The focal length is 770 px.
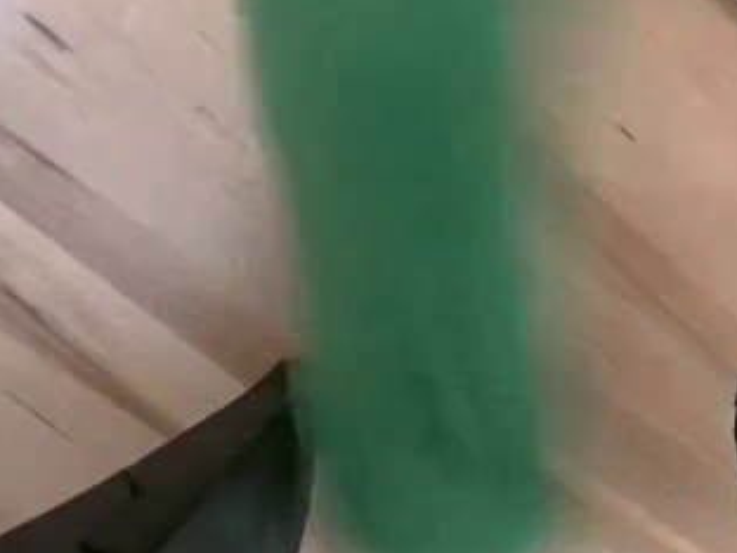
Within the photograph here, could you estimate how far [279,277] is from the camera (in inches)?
4.38

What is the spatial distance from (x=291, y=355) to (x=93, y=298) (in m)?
0.03

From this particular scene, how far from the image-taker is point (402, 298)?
11.2cm

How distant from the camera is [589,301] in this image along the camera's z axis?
4.45 inches

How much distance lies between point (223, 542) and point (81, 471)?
0.04 meters

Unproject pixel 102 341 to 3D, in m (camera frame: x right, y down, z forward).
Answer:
(-0.036, 0.009, 0.111)

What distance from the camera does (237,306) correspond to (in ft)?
0.36

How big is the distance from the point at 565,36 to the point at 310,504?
0.257 feet

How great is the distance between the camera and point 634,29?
11.2 centimetres

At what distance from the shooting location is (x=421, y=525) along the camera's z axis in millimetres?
113

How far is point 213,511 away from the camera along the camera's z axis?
2.95 inches

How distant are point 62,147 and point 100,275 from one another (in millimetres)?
18

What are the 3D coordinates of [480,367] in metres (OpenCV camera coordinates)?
(0.017, 0.013, 0.112)

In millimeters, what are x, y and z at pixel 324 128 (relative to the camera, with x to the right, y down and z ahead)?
(-6, -21, 111)

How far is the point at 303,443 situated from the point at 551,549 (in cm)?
4.3

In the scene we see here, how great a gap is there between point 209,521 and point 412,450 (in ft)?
0.14

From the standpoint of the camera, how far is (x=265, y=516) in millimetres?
88

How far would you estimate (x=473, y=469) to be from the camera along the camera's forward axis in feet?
0.37
